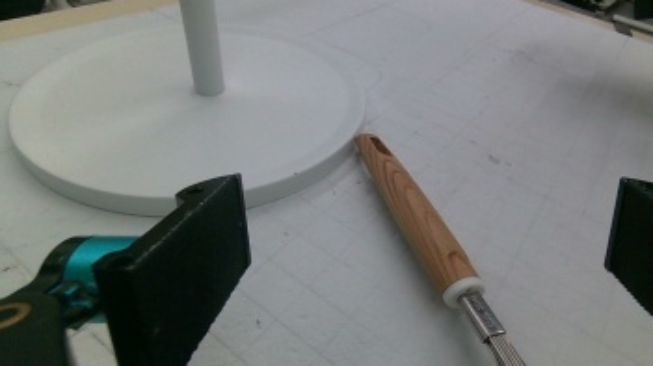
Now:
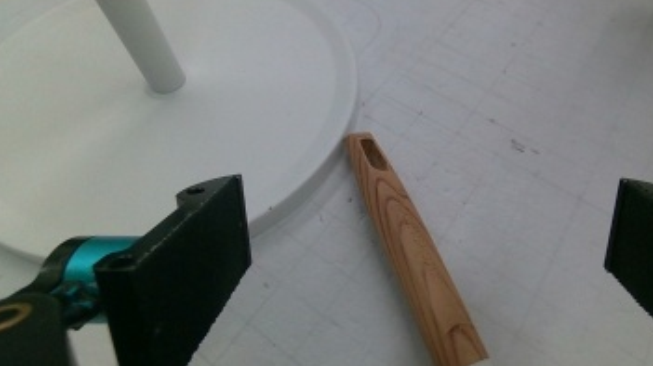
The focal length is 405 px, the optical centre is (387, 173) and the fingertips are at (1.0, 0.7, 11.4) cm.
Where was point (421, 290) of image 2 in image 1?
[424, 230]
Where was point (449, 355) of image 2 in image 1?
[449, 271]
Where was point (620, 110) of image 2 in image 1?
[572, 144]
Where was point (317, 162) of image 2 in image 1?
[333, 149]
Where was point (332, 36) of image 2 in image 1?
[345, 74]
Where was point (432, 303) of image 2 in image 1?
[434, 237]
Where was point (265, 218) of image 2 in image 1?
[289, 182]
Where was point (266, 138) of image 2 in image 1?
[291, 132]
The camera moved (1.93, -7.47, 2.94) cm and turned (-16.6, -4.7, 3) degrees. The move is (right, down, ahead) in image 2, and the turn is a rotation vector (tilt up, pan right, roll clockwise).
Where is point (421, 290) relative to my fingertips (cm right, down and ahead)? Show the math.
Match in image 1: (424, 230)
Lens distortion: small
Corrected for the turn = (424, 230) rotated by (16.6, 4.7, -3) degrees = (458, 109)
Shift in y = 109 - 290 = -181 px
Pixels from centre = 109 - 173 = -64 px
Depth = (focal length · move down - pixels from centre · move ahead) / shift = (405 · (-7.47) - (-64) · 2.94) / (-181) = (-3025.35 - (-188.16)) / (-181) = -2837.19 / (-181) = 15.7 cm
Right of the camera = (x - centre x) · depth / focal length = (421 - 387) · 15.7 / 405 = 1.3 cm
Down from the camera = (y - centre y) · depth / focal length = (290 - 173) · 15.7 / 405 = 4.5 cm
Offset = (right, down, depth) - fingertips = (1.3, 4.5, 15.7) - (1.0, 0.7, 11.4) = (0.3, 3.8, 4.3) cm
Between the fingers? no
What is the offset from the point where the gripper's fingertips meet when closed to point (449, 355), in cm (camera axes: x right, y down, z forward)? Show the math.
Match in image 1: (449, 271)
Lens distortion: small
Corrected for the turn = (449, 271) rotated by (16.6, 4.7, -3) degrees = (484, 148)
Shift in y = 148 - 355 = -207 px
Pixels from centre = 148 - 173 = -25 px
Depth = (focal length · move down - pixels from centre · move ahead) / shift = (405 · (-7.47) - (-25) · 2.94) / (-207) = (-3025.35 - (-73.5)) / (-207) = -2951.85 / (-207) = 14.3 cm
Right of the camera = (x - centre x) · depth / focal length = (449 - 387) · 14.3 / 405 = 2.2 cm
Down from the camera = (y - centre y) · depth / focal length = (355 - 173) · 14.3 / 405 = 6.4 cm
Offset = (right, down, depth) - fingertips = (2.2, 6.4, 14.3) - (1.0, 0.7, 11.4) = (1.2, 5.7, 2.9) cm
Between the fingers? no
